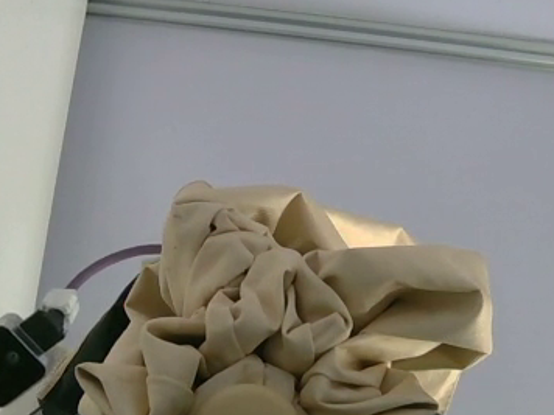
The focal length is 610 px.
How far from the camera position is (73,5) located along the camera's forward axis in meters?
0.825

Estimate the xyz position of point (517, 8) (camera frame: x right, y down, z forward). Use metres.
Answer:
(0.325, -0.268, 0.861)

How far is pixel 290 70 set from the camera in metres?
0.920

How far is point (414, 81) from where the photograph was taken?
3.026 ft

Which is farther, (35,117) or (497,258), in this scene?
(497,258)

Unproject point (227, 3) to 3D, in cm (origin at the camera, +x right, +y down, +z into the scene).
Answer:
(-7.1, -28.9, 90.1)

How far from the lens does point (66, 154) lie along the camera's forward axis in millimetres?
886

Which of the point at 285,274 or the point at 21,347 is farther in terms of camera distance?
the point at 21,347

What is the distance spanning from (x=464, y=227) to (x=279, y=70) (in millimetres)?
353

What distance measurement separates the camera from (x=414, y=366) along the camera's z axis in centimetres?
9.8

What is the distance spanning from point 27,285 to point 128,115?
29.4 centimetres

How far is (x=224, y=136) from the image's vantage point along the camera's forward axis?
2.945ft

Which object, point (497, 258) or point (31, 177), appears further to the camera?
point (497, 258)

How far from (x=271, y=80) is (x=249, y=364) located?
0.853 m

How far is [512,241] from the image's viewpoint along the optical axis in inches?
34.42

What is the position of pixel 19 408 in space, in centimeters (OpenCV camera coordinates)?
(-15.2, 11.8, 34.3)

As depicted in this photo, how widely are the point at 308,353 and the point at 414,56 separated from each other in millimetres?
897

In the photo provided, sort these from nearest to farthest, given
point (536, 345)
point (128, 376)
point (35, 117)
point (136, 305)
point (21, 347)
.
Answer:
point (128, 376) → point (136, 305) → point (21, 347) → point (35, 117) → point (536, 345)

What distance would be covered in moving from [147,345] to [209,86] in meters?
0.849

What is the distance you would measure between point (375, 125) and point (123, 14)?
0.405 meters

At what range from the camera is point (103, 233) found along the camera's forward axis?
86.4 cm

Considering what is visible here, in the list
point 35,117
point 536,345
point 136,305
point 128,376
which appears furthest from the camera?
point 536,345

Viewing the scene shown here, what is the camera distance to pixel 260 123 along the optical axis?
902 mm
